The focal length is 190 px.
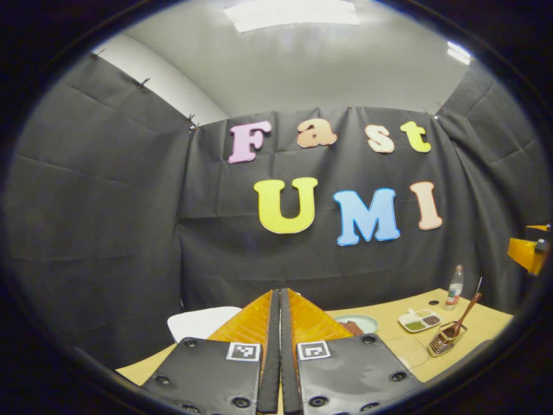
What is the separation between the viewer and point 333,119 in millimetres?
1044

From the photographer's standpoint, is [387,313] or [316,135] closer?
[387,313]

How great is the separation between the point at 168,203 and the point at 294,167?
822 millimetres

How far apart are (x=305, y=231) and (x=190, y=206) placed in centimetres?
74.7

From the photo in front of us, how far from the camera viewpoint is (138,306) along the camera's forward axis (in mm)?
627

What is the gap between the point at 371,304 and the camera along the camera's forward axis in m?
0.733

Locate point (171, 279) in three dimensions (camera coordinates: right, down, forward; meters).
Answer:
(-0.650, 0.506, 0.923)

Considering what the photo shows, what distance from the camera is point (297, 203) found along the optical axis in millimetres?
967

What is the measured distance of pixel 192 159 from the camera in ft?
4.043

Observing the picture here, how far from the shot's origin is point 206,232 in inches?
40.99

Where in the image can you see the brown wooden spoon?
(464,316)

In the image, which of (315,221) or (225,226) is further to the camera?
(225,226)

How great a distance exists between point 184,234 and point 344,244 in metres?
0.951

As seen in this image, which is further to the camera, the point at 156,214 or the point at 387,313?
the point at 156,214

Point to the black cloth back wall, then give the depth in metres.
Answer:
(136, 230), 0.765 metres

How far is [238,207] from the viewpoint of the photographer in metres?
1.035

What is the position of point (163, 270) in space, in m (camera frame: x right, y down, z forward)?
(-0.673, 0.422, 0.893)

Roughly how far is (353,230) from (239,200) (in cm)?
65.5

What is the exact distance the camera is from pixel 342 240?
86.5cm
